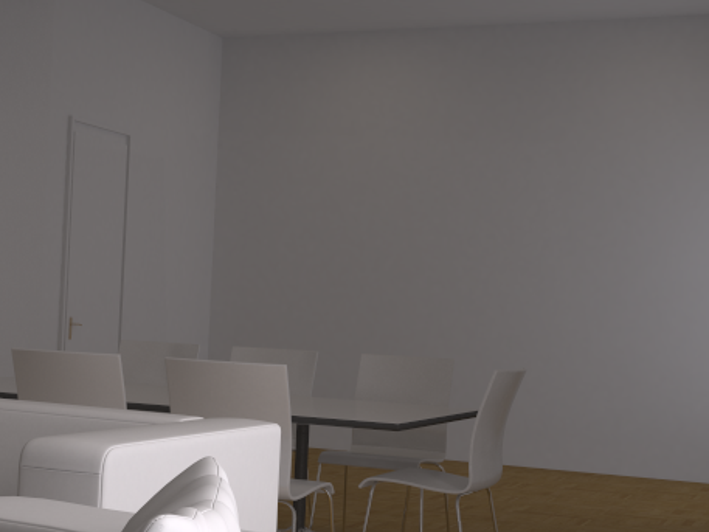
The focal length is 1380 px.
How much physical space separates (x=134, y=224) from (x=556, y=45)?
3.59 m

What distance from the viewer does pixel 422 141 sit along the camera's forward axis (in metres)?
11.4

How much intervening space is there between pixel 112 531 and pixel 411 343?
978 centimetres

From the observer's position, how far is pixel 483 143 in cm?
1119

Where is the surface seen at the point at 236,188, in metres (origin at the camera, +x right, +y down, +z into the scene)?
(-1.03, -0.67, 11.92)

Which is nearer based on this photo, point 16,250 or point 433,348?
point 16,250

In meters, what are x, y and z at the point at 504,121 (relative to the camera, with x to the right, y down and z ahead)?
(1.18, -1.14, 11.14)

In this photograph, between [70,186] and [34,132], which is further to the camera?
[70,186]

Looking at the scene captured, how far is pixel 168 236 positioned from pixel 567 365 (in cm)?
334

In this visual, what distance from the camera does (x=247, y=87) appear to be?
39.2ft

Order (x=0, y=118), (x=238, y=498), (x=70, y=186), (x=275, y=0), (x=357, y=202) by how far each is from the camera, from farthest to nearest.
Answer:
1. (x=357, y=202)
2. (x=275, y=0)
3. (x=70, y=186)
4. (x=0, y=118)
5. (x=238, y=498)

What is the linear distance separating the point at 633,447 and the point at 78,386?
6515mm

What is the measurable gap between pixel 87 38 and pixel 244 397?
5774 mm

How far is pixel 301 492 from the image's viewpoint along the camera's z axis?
4.94 m

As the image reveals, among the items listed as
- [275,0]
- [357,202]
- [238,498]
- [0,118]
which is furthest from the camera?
[357,202]

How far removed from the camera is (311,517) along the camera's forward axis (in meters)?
6.77

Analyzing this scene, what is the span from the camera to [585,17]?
10882 millimetres

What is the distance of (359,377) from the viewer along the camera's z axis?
6.75m

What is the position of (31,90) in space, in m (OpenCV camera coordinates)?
(-2.13, -1.16, 8.97)

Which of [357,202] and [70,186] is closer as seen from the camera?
[70,186]

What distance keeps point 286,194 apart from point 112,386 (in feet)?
22.5

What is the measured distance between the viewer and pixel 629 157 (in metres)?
10.8

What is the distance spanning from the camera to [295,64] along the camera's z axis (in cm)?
1179
